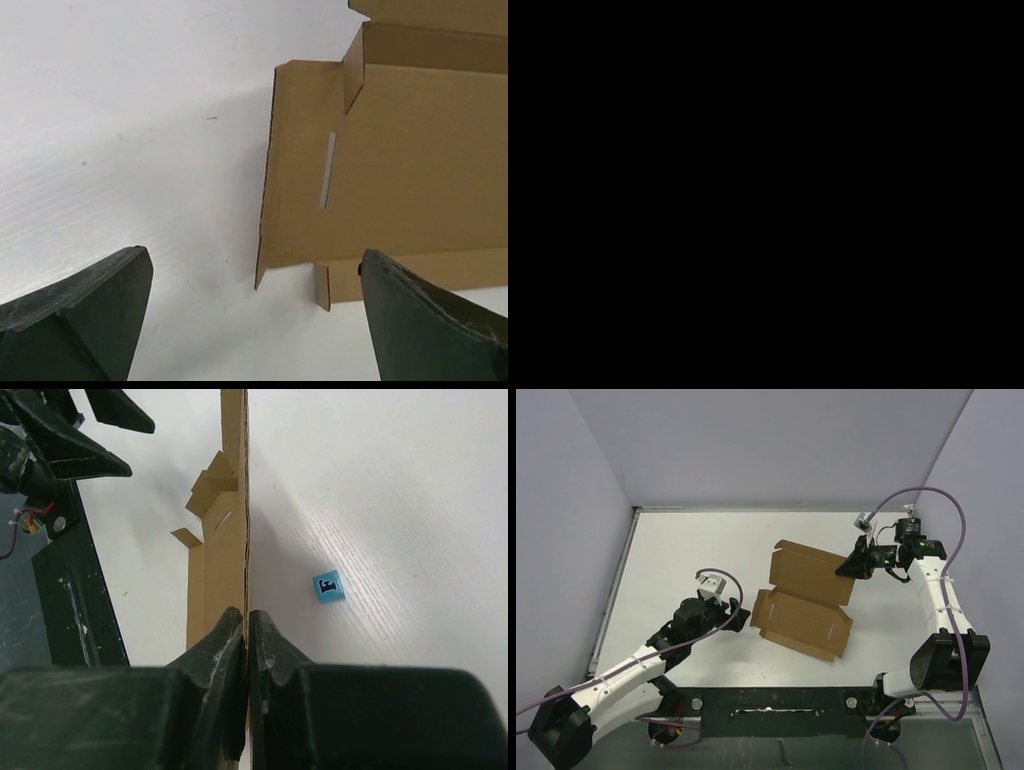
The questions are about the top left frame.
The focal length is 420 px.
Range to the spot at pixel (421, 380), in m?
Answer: About 0.092m
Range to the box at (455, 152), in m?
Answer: About 0.267m
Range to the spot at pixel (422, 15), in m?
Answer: About 0.202m
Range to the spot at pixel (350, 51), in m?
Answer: About 0.210m
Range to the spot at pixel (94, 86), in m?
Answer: About 0.285m
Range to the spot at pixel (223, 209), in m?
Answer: About 0.281m
